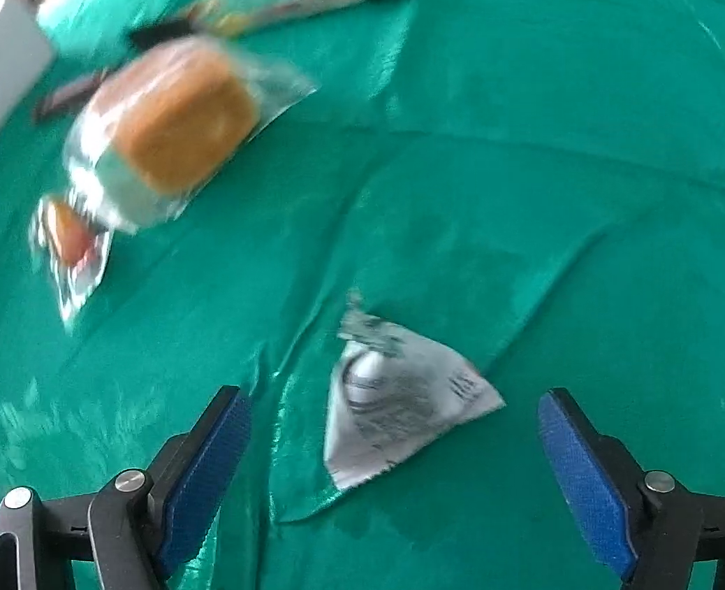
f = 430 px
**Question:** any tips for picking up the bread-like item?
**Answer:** Grip it gently so the soft-looking item doesn't get squashed.

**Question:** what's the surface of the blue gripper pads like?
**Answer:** fine dotted or grid-like texture

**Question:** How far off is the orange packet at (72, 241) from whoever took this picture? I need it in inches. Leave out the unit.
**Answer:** 6.9

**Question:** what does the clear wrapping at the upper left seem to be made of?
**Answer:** It looks like thin, see-through plastic film.

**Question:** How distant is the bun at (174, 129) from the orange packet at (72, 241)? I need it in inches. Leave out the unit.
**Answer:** 3.0

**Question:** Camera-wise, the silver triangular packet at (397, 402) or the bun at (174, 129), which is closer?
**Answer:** silver triangular packet

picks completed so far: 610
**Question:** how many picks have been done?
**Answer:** 610 picks have been completed so far.

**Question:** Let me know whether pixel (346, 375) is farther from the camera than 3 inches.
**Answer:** yes

